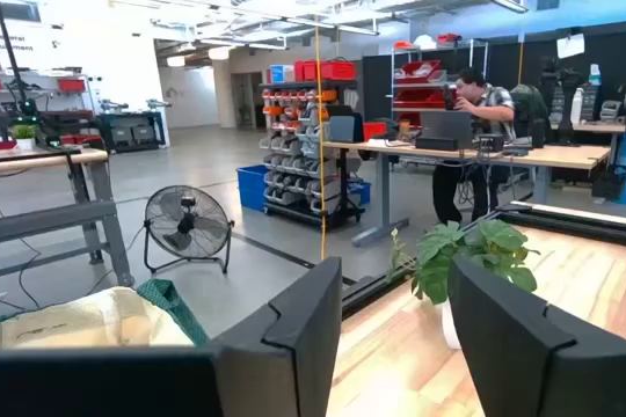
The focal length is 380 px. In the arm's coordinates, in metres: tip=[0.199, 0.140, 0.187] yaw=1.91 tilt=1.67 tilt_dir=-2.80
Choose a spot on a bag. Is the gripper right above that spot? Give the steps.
Bag: at (84, 319)
Where the gripper would land: below the picture
Offset right in the picture ≈ -0.168 m
Offset up in the picture ≈ 0.086 m
Picture right, in the arm's axes = (cos(yaw), sin(yaw)) = (cos(1.91), sin(1.91)) = (-0.333, 0.943)
Picture up, in the arm's axes = (-sin(yaw), cos(yaw)) = (-0.943, -0.333)
Move = offset right * picture right + offset up * picture up = -0.168 * (-0.333, 0.943) + 0.086 * (-0.943, -0.333) = (-0.025, -0.187) m
Target = tip + move = (0.199, 0.140) + (-0.025, -0.187) = (0.174, -0.047) m
Length of the move = sqrt((-0.025)^2 + (-0.187)^2) = 0.189 m
Lined up (within 0.02 m)? 0.189 >= 0.02, so no
